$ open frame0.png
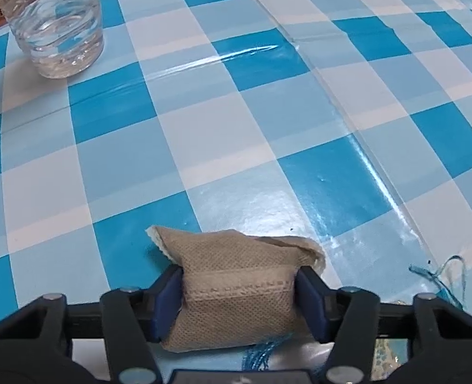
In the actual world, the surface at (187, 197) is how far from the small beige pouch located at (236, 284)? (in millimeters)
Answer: They're about 70 mm apart.
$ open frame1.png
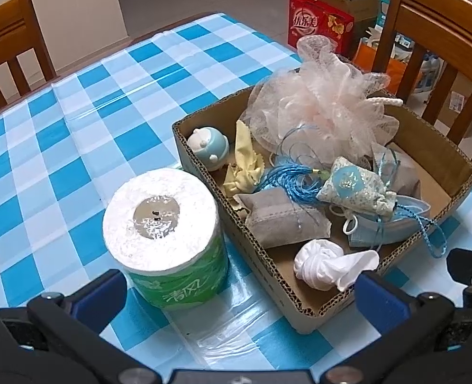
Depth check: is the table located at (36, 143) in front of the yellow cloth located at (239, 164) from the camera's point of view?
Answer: nope
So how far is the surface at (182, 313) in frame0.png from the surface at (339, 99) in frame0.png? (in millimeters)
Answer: approx 176 mm
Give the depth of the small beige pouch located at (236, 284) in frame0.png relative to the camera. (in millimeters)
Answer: 139 mm or so.
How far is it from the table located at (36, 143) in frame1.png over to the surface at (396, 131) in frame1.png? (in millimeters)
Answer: That's roughly 527 mm.
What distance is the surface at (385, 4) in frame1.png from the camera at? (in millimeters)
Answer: About 1405 mm.
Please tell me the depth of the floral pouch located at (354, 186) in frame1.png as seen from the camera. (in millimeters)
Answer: 318 mm, roughly.
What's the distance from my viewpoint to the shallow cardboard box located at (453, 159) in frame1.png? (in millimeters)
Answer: Looks like 353 mm.
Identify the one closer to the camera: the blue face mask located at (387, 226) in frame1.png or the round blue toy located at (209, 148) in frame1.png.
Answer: That's the blue face mask.
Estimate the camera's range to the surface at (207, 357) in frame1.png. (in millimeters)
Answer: Somewhere near 307 mm.
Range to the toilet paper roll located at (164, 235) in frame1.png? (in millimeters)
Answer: Roughly 275 mm.
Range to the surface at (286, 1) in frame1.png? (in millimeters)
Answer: It's 2446 mm away.
